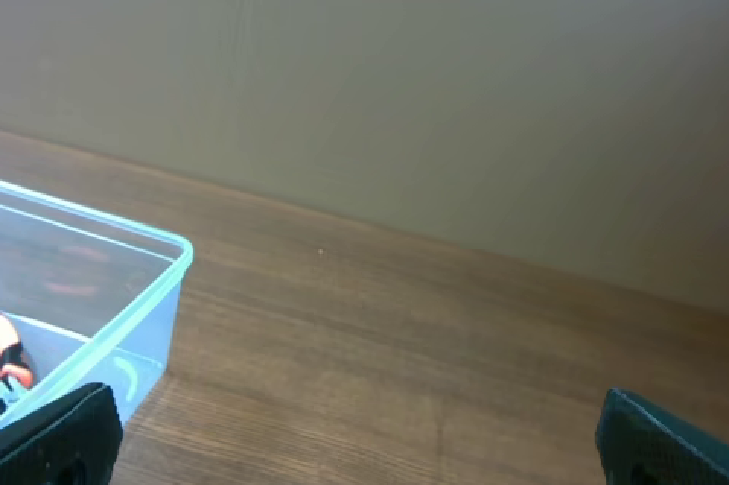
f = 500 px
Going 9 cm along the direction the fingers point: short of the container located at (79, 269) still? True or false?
True.
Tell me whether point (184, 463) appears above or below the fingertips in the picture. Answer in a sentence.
Point (184, 463) appears below the fingertips in the picture.
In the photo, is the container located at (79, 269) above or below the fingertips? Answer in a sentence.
The container located at (79, 269) appears above the fingertips in the photo.
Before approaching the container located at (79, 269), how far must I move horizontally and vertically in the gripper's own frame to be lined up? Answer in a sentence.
Move 18.8 cm left and 9.1 cm down.
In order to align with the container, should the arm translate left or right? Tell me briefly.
Looks like left.
